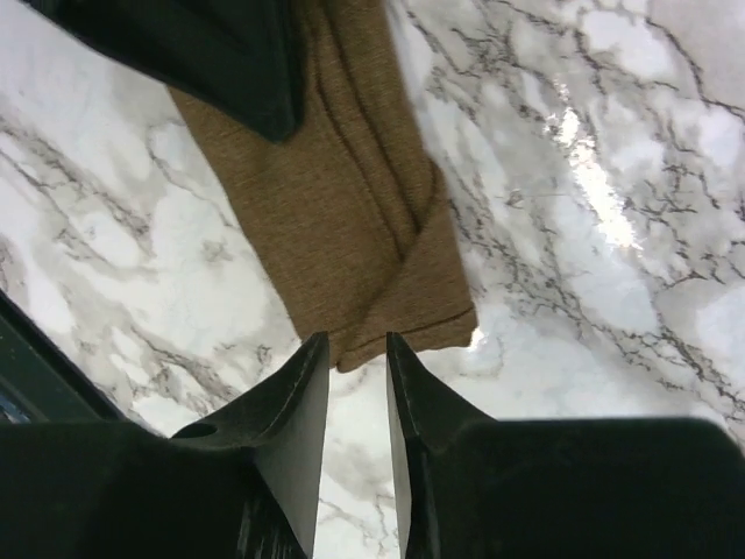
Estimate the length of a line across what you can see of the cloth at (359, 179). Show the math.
Real size: about 8.2 cm
Edges: (240, 222), (426, 156)
Apparent size = sqrt((426 - 240)^2 + (222 - 156)^2) = 197 px
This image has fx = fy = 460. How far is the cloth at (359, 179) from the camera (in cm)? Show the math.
Distance = focal length * real size / apparent size = 460 * 8.2 / 197 = 19.1 cm
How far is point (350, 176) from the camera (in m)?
0.18
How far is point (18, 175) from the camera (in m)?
0.23
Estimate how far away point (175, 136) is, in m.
0.20
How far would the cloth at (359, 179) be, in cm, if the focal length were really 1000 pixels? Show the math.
Distance = focal length * real size / apparent size = 1000 * 8.2 / 197 = 41.6 cm
